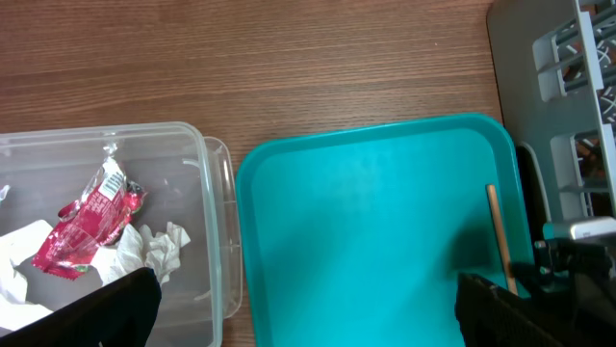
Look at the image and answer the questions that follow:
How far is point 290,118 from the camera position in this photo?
34.7 centimetres

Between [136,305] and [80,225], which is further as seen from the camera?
[80,225]

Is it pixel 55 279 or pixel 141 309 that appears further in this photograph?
pixel 55 279

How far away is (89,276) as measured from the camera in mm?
321

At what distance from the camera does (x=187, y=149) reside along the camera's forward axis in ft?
1.069

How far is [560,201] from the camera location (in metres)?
0.297

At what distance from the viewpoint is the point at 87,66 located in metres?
0.342

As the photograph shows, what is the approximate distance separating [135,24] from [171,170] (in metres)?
0.170

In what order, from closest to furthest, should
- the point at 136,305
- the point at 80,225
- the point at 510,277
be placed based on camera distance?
the point at 136,305 < the point at 80,225 < the point at 510,277

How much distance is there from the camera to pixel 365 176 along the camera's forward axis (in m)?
0.344

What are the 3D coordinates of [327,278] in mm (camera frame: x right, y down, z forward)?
(20, 112, 336)

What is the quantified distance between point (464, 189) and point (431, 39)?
0.577ft

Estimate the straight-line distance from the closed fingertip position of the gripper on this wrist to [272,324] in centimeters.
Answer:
27.1

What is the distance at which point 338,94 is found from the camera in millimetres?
351

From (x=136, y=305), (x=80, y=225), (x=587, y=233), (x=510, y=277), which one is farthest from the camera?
(x=510, y=277)

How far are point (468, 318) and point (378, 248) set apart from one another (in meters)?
0.256

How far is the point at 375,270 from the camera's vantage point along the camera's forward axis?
0.338m

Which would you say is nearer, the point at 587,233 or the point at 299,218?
the point at 587,233

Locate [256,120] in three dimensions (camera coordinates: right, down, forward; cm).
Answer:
(-5.8, -5.9, 34.5)

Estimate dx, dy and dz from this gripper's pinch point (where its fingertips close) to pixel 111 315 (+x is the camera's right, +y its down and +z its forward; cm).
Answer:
(-4.6, 0.0, -2.2)

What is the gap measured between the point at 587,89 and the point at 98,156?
0.458 meters

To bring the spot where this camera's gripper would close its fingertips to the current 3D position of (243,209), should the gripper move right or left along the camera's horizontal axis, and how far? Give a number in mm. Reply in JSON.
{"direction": "left", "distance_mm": 67}

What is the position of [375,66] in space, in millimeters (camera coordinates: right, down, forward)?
(76, -123, 354)

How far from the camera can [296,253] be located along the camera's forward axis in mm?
337

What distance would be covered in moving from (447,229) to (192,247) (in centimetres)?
27.5

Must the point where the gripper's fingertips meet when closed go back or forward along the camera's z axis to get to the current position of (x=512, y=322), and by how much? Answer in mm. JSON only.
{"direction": "back", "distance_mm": 25}

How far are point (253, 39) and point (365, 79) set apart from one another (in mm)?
134
